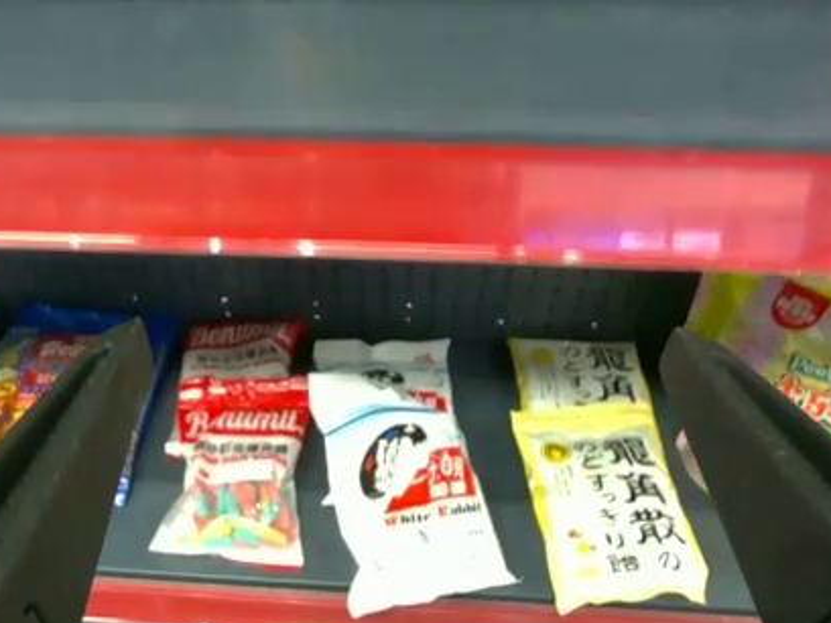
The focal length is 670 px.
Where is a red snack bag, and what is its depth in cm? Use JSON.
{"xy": [232, 516], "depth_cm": 47.2}
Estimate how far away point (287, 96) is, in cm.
22.7
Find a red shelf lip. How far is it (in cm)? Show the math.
Location: (417, 201)
Edges: (360, 257), (363, 142)
Span in the image = sqrt((363 - 360)^2 + (257 - 142)^2) = 115 px
Real span ≈ 3.6 cm
Distance = focal length * real span / span in the image = 670 * 3.6 / 115 = 21.0 cm
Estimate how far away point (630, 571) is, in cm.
44.5
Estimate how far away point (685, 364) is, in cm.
12.2
